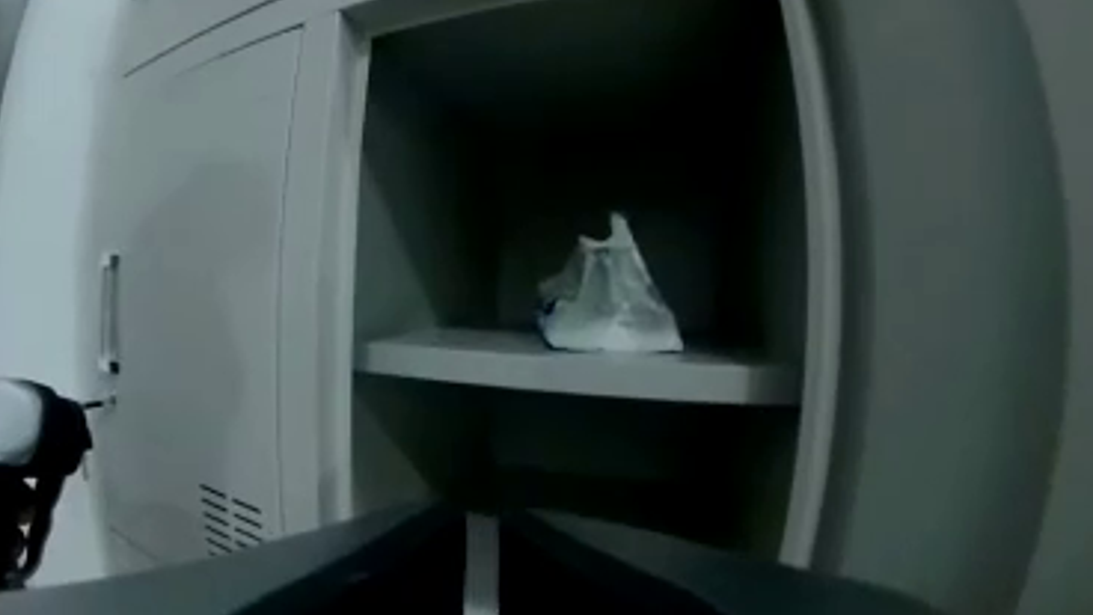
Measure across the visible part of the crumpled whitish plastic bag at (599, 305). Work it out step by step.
True span ≈ 8.1 cm
Edges: (541, 335), (652, 279)
Apparent span = √((652 - 541)² + (335 - 279)²) = 124 px
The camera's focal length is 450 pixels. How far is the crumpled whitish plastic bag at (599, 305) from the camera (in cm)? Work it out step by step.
Depth = focal length × true span / apparent span = 450 × 8.1 / 124 = 29.4 cm
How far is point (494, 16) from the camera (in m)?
0.260
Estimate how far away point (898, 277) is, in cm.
12.9
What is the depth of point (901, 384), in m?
0.126
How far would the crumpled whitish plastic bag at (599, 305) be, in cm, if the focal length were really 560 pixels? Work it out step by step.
Depth = focal length × true span / apparent span = 560 × 8.1 / 124 = 36.6 cm
